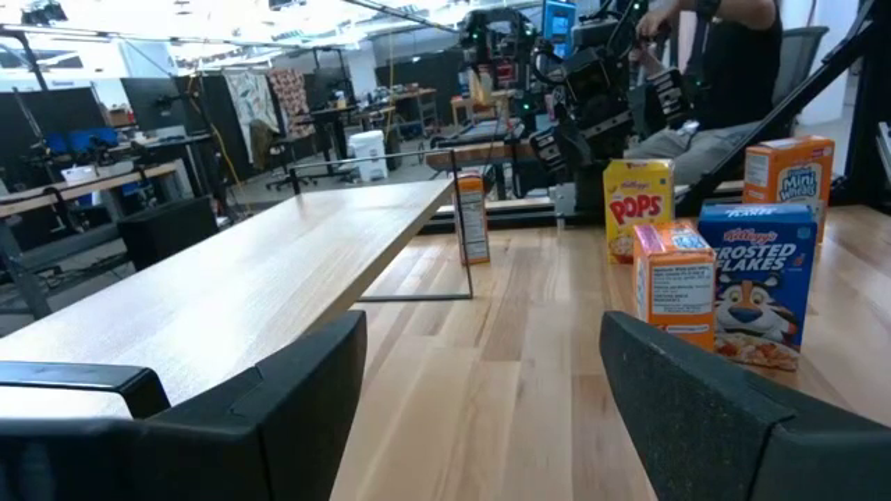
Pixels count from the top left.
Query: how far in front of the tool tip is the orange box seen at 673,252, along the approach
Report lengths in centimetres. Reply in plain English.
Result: Projected onto the approach axis, the distance from the fingertips to the orange box seen at 673,252 comes to 17.9cm.
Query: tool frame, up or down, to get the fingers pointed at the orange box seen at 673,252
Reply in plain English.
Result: In the end effector's frame, the vertical direction toward the orange box seen at 673,252 is down.
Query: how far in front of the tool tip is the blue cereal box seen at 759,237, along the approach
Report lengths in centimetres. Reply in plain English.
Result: Projected onto the approach axis, the distance from the fingertips to the blue cereal box seen at 759,237 comes to 21.3cm.
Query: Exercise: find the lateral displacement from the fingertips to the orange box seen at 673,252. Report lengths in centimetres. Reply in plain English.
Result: With respect to the gripper tips, the lateral displacement of the orange box seen at 673,252 is 13.5cm to the right.
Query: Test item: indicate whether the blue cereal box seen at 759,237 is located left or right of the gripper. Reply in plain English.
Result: Compared with the jaws, the blue cereal box seen at 759,237 is off to the right.
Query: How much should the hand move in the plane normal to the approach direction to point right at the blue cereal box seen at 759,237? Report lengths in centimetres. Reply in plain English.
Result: The in-plane displacement from the gripper axis to the blue cereal box seen at 759,237 amounts to 21.4cm to the right and 4.3cm down.
